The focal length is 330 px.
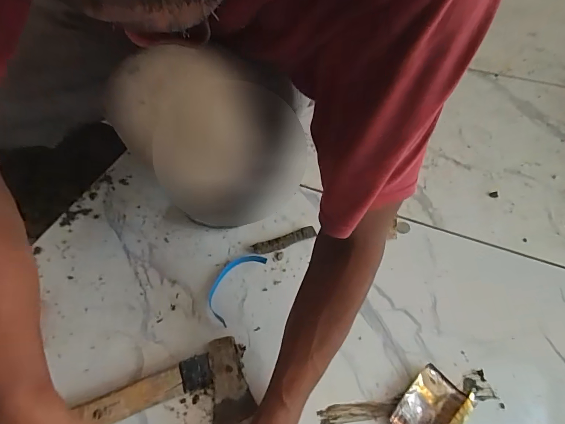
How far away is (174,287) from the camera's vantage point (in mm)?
532

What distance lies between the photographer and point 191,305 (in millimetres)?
511

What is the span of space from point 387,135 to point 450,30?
6.8 cm

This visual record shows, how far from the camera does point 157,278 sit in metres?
0.545

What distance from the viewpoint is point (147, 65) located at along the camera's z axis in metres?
0.234

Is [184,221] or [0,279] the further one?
[184,221]

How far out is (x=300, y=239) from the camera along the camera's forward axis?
21.68 inches

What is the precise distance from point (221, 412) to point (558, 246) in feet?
1.864

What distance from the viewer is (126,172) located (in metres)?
0.681

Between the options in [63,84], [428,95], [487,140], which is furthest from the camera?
[487,140]

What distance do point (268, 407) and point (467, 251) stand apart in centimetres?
38.5

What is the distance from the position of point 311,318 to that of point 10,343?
0.245 metres

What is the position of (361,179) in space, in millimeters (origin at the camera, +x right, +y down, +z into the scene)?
(61, -25, 251)

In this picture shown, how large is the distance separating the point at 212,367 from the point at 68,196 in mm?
441

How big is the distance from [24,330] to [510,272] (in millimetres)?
595

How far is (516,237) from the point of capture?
21.05 inches

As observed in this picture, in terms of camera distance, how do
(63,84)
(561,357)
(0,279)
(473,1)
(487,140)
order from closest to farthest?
(473,1)
(0,279)
(561,357)
(63,84)
(487,140)

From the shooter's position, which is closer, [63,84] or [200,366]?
[200,366]

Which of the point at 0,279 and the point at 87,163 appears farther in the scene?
the point at 87,163

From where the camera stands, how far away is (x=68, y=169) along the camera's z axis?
655mm

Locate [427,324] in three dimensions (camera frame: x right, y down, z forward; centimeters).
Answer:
(20.8, 16.2, 46.8)

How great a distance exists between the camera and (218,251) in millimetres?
562

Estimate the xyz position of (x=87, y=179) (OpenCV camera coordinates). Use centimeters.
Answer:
(-38.5, -6.5, 67.6)
